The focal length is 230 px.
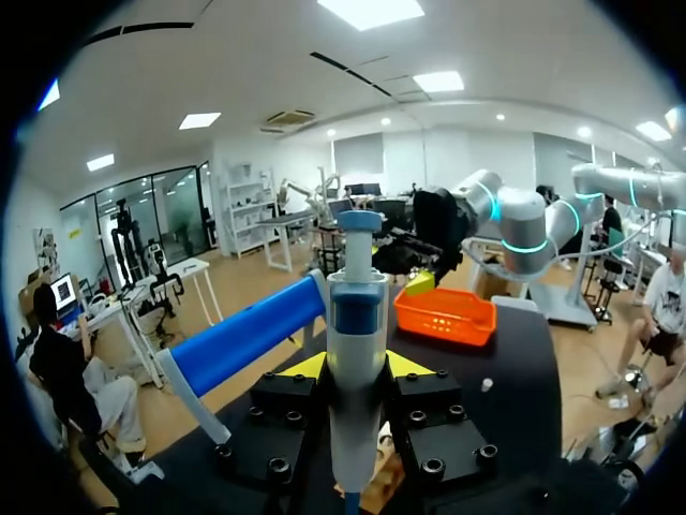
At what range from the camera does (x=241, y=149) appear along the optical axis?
158.24 inches

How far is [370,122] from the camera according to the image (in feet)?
13.602

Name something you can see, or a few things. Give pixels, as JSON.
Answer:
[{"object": "pipette", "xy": [356, 334]}]

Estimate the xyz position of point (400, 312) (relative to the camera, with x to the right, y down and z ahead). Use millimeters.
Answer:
(130, 124, 621)

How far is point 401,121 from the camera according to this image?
4.095 m

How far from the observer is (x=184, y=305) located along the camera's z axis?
238.8 cm

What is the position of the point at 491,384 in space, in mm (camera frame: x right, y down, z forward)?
(297, 251, 379)

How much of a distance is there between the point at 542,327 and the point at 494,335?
0.673 ft

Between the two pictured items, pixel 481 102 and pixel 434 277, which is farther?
pixel 481 102

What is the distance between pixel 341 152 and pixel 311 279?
6525 mm

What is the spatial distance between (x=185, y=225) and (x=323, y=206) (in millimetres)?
4002

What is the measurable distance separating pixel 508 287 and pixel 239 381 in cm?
284.9

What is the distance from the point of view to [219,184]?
12.514ft

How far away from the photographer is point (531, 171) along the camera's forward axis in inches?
137.76

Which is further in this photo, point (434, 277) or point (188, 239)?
point (188, 239)

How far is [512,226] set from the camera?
1.115 ft

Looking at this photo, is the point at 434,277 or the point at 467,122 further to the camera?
the point at 467,122

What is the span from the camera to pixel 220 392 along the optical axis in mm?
1222
